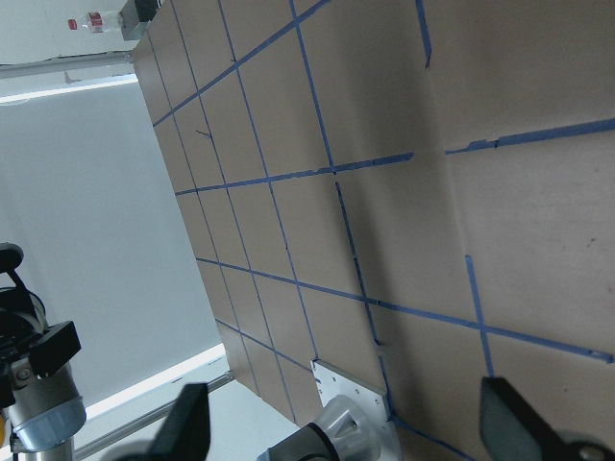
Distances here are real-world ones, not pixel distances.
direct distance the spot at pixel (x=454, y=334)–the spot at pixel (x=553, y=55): 0.386 m
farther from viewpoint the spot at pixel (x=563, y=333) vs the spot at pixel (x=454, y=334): The spot at pixel (x=454, y=334)
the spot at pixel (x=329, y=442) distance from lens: 0.866 m
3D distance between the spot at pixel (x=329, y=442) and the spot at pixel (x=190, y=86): 0.878 m
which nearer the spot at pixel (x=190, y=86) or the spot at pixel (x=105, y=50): The spot at pixel (x=190, y=86)
